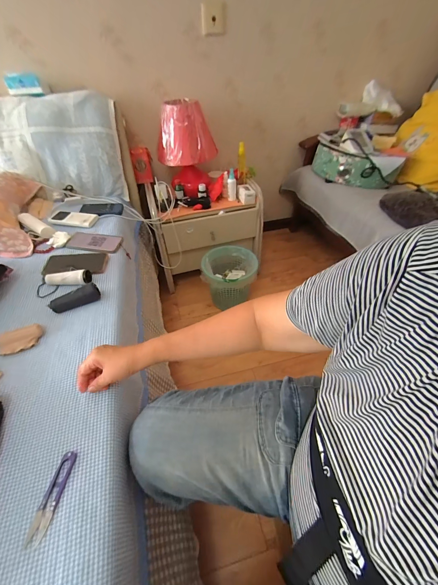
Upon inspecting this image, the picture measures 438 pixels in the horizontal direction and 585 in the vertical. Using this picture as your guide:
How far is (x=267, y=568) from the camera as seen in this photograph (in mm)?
633

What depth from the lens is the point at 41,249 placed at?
29.54 inches

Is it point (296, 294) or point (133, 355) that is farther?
point (133, 355)

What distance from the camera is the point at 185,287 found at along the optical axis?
133.4 centimetres

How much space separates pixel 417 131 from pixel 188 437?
59.42 inches

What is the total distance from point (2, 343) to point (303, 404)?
0.591 metres

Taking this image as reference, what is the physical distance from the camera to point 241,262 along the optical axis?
4.008 ft

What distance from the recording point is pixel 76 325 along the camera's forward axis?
55.7cm

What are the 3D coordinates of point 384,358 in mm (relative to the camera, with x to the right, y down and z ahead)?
(160, 64, 241)

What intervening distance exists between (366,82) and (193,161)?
113.9cm

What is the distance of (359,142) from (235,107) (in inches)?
24.35

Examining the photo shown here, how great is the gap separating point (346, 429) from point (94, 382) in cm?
39.4

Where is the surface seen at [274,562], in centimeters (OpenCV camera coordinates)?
(14.2, 69.5, 64.2)

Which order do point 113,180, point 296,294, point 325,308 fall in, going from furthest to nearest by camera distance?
point 113,180 → point 296,294 → point 325,308

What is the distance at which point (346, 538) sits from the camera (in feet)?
0.853

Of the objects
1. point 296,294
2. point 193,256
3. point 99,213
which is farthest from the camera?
point 193,256

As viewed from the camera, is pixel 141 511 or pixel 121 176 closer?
pixel 141 511

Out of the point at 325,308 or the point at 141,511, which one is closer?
the point at 325,308

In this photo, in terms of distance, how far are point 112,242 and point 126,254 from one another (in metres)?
0.054

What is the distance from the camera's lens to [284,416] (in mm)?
412

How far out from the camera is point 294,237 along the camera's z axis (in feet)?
5.577

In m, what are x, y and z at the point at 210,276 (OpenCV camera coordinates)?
(-0.035, -0.068, 1.069)

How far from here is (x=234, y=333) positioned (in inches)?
17.02
